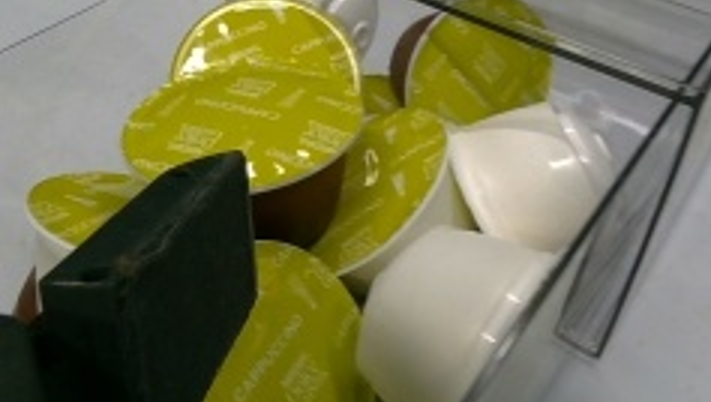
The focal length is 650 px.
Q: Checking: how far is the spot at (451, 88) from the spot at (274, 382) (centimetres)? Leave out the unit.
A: 9.8
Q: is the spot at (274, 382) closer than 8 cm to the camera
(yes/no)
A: No
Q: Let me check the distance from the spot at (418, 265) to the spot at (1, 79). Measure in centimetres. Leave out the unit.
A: 11.6
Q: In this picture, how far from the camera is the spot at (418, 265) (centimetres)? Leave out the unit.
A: 12.9
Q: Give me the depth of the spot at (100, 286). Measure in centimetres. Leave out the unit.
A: 6.5
